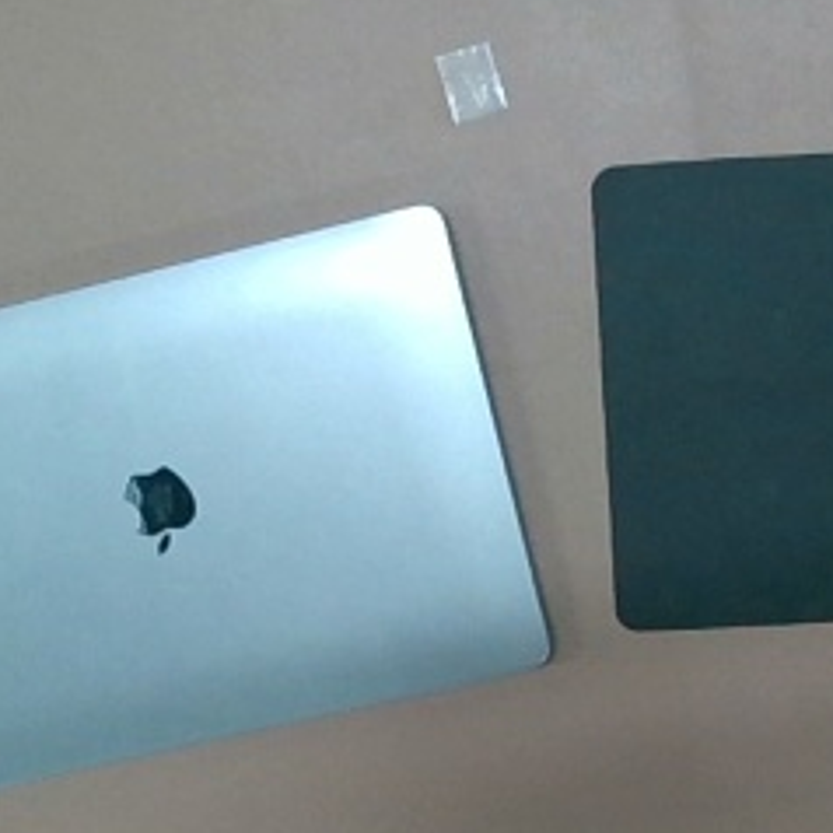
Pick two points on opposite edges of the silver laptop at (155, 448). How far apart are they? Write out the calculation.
Real span: about 20.7 cm
Endpoints: (115, 285), (226, 733)
Span in the image = sqrt((226 - 115)^2 + (733 - 285)^2) = 462 px
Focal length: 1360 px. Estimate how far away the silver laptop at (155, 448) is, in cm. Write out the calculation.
Depth = focal length * real span / span in the image = 1360 * 20.7 / 462 = 60.9 cm
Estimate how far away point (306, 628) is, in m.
0.61
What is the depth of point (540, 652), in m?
0.61
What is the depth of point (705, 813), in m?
0.63
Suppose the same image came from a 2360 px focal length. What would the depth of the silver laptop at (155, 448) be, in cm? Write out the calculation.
Depth = focal length * real span / span in the image = 2360 * 20.7 / 462 = 105.7 cm
